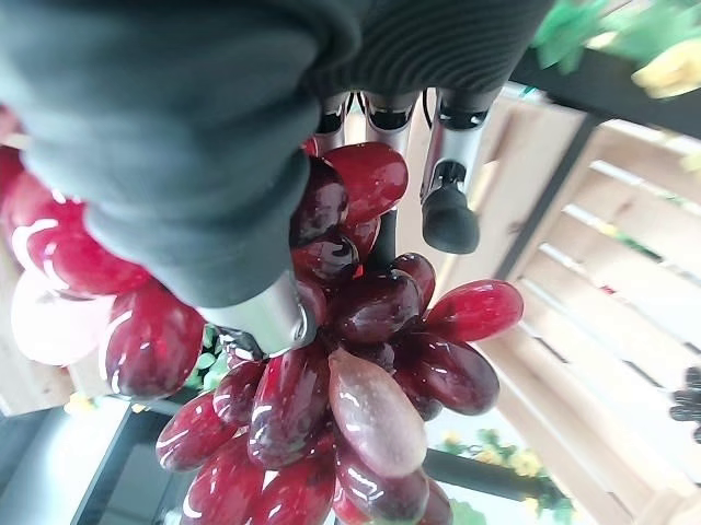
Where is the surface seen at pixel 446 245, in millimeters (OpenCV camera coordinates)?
(39, -12, 121)

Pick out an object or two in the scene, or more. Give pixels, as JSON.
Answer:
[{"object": "grapes", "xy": [352, 394]}]

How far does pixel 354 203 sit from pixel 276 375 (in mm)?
55

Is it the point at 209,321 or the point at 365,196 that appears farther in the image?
the point at 365,196

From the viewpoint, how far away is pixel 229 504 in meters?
0.099

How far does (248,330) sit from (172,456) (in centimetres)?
6.6

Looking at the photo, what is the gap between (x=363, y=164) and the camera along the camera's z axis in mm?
106

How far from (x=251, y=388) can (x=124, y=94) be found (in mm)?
90

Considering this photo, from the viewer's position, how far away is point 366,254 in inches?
4.87

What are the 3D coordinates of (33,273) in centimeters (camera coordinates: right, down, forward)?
(-6.7, -0.1, 7.7)

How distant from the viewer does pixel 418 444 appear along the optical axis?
0.280 ft

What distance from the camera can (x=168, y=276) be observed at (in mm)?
61

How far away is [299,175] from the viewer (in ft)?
0.207

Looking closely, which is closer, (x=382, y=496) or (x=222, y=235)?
(x=222, y=235)

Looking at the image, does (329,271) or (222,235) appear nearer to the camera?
(222,235)

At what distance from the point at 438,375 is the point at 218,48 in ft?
0.335

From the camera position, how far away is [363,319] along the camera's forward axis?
0.110 metres

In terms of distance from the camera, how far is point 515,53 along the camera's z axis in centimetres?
7.2
